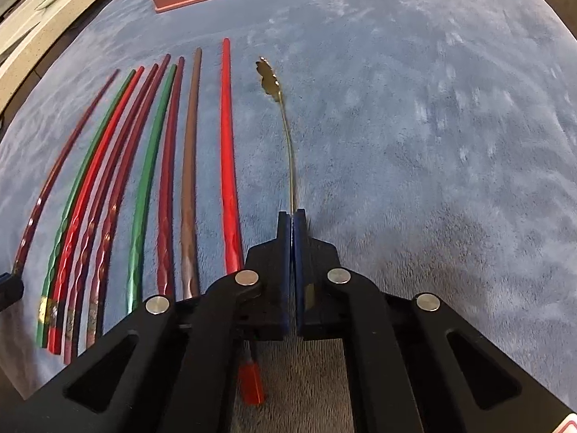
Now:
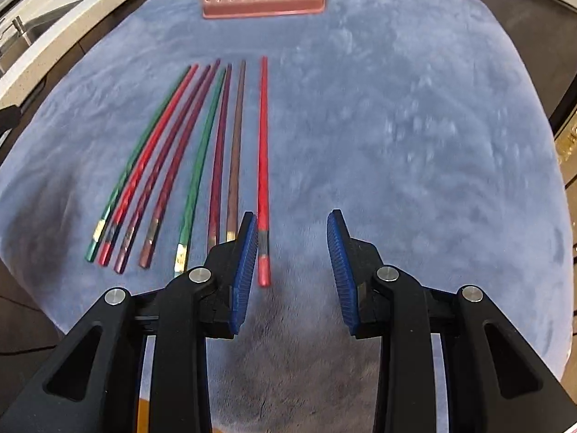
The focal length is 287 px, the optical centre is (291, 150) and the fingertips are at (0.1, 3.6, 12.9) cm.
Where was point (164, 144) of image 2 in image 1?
[100, 184]
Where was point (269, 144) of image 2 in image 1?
[239, 166]
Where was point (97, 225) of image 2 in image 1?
[41, 303]
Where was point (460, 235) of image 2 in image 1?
[550, 268]
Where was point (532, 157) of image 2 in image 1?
out of view
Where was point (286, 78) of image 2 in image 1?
[258, 61]
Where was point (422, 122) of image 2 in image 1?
[468, 96]
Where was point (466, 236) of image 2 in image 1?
[557, 267]
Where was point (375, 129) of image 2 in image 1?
[402, 117]
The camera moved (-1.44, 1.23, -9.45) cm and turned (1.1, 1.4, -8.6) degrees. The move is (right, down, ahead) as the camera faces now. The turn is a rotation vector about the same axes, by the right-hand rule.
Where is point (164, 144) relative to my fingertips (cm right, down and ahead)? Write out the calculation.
In image 1: (100, 184)
Lens distortion: too large to triangulate
Estimated depth ≈ 24.7 cm
Right of the camera ≈ -11.8 cm
Down from the camera ≈ -0.6 cm
From the fingertips = (right, down, depth) − fingertips = (-11.8, -0.6, 24.7) − (0.1, 3.6, 12.9) = (-11.9, -4.2, 11.8) cm
Between the fingers? no
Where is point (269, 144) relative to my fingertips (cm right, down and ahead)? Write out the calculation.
In image 1: (239, 166)
Lens distortion: small
With the camera's turn undone = (239, 166) rotated by (-1.1, -1.4, 8.6) degrees = (229, 163)
Shift in x = 229 − 269 = -40 px
Pixels from centre = 229 − 291 = -62 px
Depth = (focal length × move right − pixels from centre × move ahead) / shift = (287 × (-1.44) − (-62) × (-9.45)) / (-40) = (-413.28 − 585.9) / (-40) = -999.18 / (-40) = 25.0 cm
Right of the camera = (x − centre x) × depth / focal length = (269 − 291) × 25.0 / 287 = -1.9 cm
Down from the camera = (y − centre y) × depth / focal length = (144 − 150) × 25.0 / 287 = -0.5 cm
From the fingertips = (right, down, depth) − fingertips = (-1.9, -0.5, 25.0) − (0.1, 3.6, 12.9) = (-2.0, -4.1, 12.1) cm
Between the fingers? no
